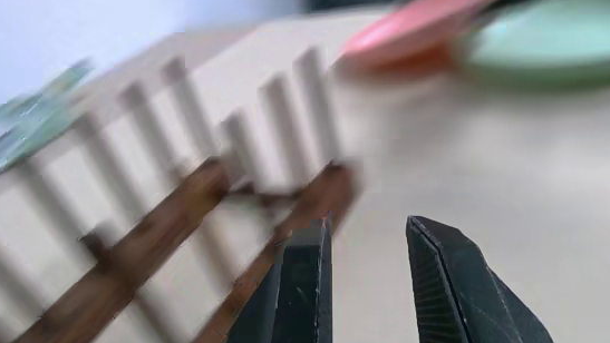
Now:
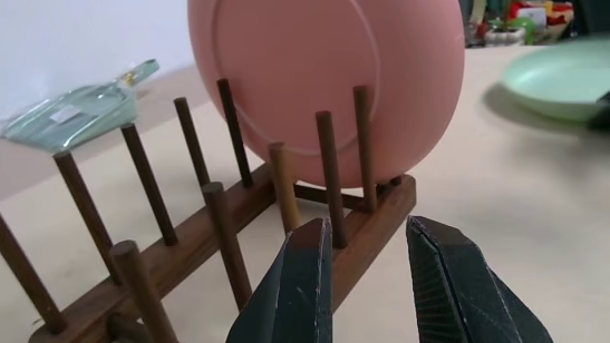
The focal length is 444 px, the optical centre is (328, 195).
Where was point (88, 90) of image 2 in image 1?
[15, 105]
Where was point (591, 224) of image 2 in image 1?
[546, 185]
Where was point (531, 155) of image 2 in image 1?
[482, 115]
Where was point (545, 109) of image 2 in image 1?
[494, 63]
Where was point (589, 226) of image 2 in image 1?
[543, 188]
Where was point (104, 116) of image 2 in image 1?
[37, 129]
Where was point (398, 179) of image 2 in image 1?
[342, 164]
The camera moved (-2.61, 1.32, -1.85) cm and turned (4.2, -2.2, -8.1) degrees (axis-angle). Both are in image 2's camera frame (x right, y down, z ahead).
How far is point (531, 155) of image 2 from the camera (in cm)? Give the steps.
In image 1: (482, 115)
Lens distortion: small
With the camera's turn undone = (482, 115) rotated by (-4.2, 2.2, 8.1) degrees = (507, 171)
Disparity in x = 507 - 531 = -24 px
Pixels from centre = 507 - 328 = 179 px
Depth = (focal length × move right - pixels from centre × move ahead) / disparity = (444 × (-2.61) - 179 × (-1.85)) / (-24) = (-1158.84 - (-331.15)) / (-24) = -827.69 / (-24) = 34.5 cm
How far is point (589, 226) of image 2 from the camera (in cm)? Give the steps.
In image 1: (543, 188)
Lens distortion: small
With the camera's turn undone = (543, 188) rotated by (-4.2, 2.2, 8.1) degrees = (562, 253)
Disparity in x = 562 - 589 = -27 px
Pixels from centre = 562 - 328 = 234 px
Depth = (focal length × move right - pixels from centre × move ahead) / disparity = (444 × (-2.61) - 234 × (-1.85)) / (-27) = (-1158.84 - (-432.9)) / (-27) = -725.94 / (-27) = 26.9 cm
